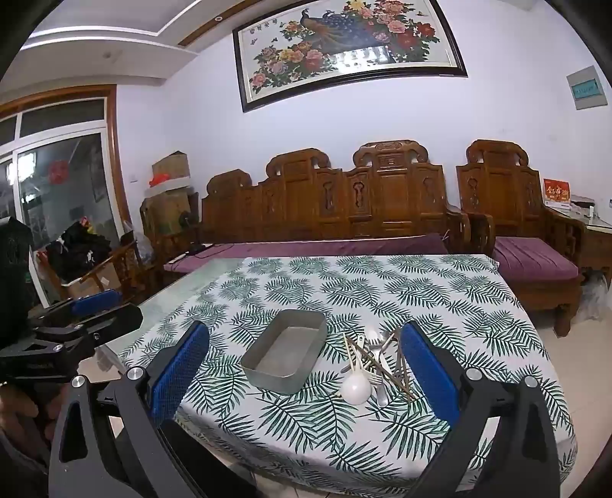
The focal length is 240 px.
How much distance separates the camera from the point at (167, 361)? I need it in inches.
3.2
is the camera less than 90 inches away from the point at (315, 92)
Yep.
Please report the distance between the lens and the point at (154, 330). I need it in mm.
641
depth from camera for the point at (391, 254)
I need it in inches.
48.2
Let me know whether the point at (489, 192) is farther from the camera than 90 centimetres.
Yep.
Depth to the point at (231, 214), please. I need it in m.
2.023
